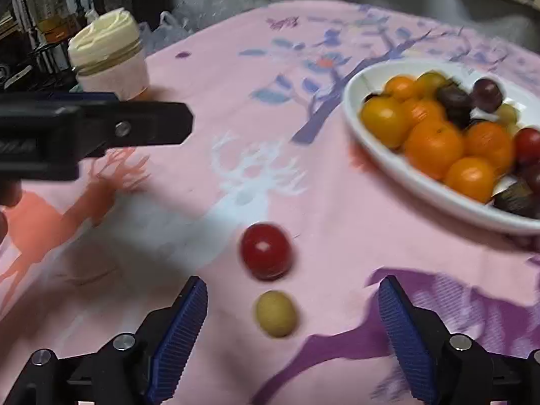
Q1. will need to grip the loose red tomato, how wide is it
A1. approx. 1.1 inches

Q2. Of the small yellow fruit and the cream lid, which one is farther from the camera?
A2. the cream lid

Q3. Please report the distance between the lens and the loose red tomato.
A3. approx. 6.4 inches

